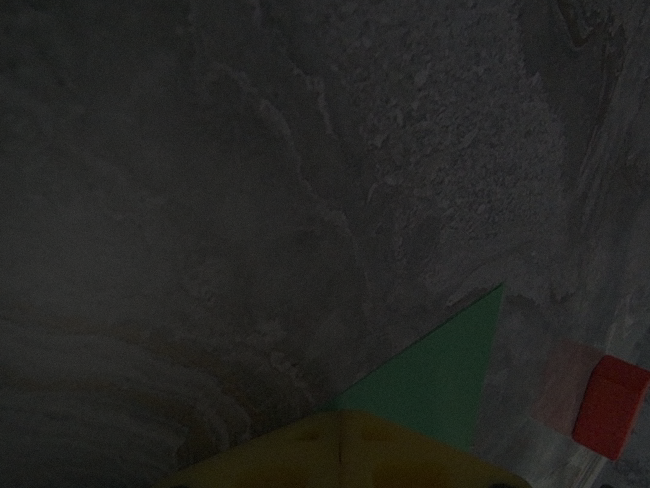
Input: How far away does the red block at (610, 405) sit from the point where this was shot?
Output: 12 in
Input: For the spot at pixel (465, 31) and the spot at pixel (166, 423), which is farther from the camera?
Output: the spot at pixel (465, 31)
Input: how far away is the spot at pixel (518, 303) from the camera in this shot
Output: 6 in
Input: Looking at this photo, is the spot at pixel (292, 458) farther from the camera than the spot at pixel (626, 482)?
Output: no
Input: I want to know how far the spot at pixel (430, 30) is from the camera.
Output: 3 in
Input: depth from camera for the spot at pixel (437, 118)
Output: 3 in
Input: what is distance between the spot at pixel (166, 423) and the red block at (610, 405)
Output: 13 in
